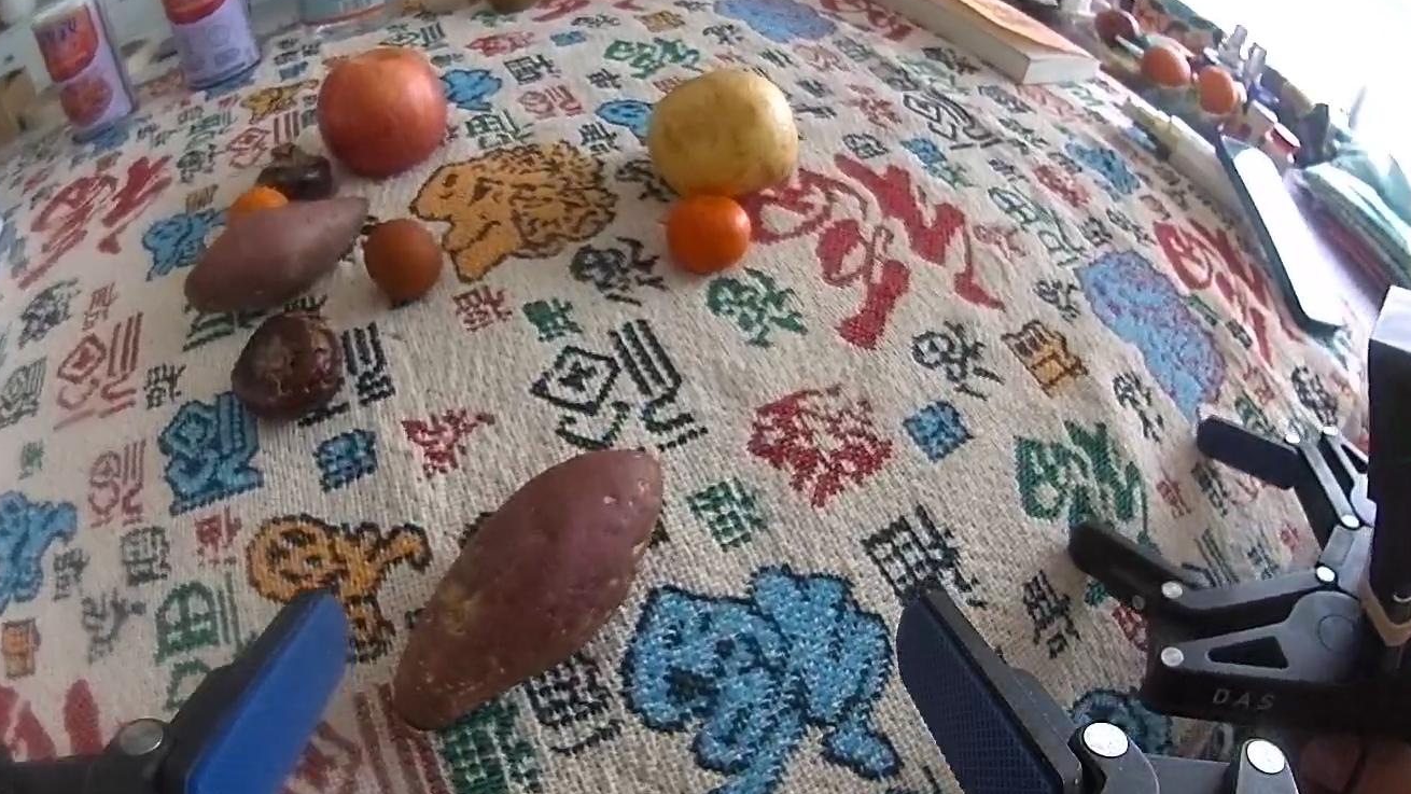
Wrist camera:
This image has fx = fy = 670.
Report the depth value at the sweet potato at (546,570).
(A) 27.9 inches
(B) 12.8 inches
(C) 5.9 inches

C

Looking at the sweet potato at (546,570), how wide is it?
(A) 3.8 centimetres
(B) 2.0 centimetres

A

